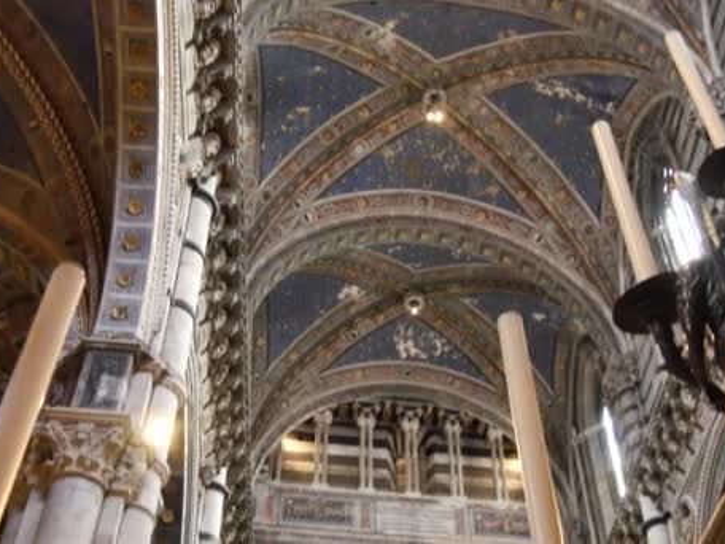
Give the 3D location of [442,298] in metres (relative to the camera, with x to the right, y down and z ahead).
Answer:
(1.29, 0.42, 15.46)

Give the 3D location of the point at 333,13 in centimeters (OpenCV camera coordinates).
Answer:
(-36, -319, 1190)

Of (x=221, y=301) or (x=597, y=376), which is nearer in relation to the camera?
(x=221, y=301)

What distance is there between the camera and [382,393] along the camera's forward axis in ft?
54.0

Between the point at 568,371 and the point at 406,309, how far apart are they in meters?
2.77

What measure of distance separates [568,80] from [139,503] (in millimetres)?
8884

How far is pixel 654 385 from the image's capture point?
1139 cm

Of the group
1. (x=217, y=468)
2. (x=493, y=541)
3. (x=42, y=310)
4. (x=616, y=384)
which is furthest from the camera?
(x=493, y=541)

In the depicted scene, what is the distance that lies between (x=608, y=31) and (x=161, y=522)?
732 centimetres

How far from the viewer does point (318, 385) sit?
15.8 meters

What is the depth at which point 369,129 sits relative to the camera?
13196 mm

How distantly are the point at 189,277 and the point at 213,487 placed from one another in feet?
11.1

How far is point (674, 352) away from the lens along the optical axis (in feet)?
9.03

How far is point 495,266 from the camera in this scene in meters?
14.8

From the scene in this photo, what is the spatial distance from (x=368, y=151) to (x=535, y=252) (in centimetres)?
270

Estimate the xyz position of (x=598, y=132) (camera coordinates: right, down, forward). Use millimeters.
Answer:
(835, -492, 3389)

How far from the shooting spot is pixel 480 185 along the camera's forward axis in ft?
44.7

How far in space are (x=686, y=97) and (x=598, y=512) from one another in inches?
249

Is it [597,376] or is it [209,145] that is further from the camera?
[597,376]

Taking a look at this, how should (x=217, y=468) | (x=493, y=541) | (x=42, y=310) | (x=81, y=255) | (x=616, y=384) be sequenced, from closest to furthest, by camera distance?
1. (x=42, y=310)
2. (x=81, y=255)
3. (x=217, y=468)
4. (x=616, y=384)
5. (x=493, y=541)

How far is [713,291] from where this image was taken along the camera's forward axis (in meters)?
2.44

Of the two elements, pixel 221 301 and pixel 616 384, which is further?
pixel 616 384

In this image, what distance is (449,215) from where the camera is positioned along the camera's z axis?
45.2ft
